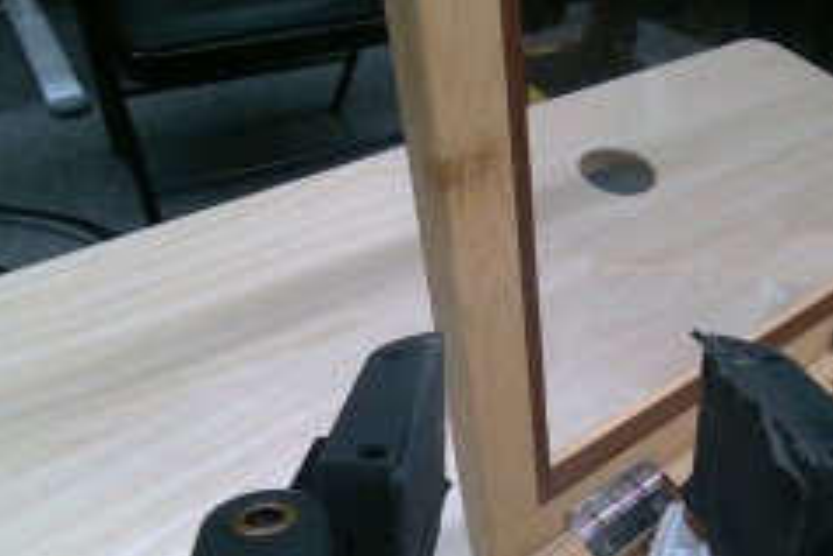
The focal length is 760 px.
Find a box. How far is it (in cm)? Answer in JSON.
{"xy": [729, 134], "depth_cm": 21.4}
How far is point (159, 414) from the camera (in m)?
0.323
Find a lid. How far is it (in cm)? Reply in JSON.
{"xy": [684, 106], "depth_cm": 19.5}
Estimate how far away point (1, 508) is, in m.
0.287
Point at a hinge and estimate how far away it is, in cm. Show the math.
Pixel: (617, 512)
Edge pixels: (604, 486), (639, 530)
Size in the image = √((639 - 604)² + (530 - 486)²) = 56 px
Real size ≈ 1.7 cm
Depth = focal length · real size / size in the image = 760 · 1.7 / 56 = 23.1 cm
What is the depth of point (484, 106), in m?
0.148
